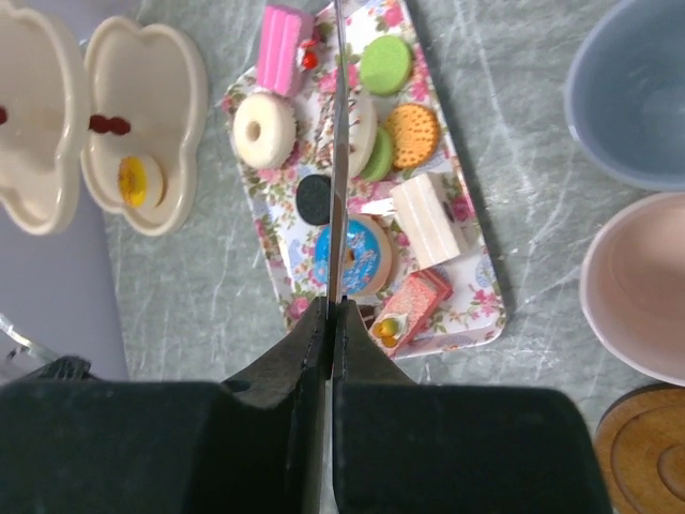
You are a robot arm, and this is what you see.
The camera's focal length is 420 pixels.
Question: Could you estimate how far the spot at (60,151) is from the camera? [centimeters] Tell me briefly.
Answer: Measured from the camera, the spot at (60,151) is 37.6 centimeters away.

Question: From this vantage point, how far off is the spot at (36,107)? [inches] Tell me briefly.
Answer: The spot at (36,107) sits 15.5 inches from the camera.

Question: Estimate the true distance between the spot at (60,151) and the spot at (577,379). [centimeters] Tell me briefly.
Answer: The distance from the spot at (60,151) to the spot at (577,379) is 46.5 centimeters.

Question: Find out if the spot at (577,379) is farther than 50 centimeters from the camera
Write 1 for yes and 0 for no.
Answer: 0

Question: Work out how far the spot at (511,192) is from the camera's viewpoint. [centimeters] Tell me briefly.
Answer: The spot at (511,192) sits 29.9 centimeters from the camera.

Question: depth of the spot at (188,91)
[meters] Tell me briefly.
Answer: The depth of the spot at (188,91) is 0.460 meters.

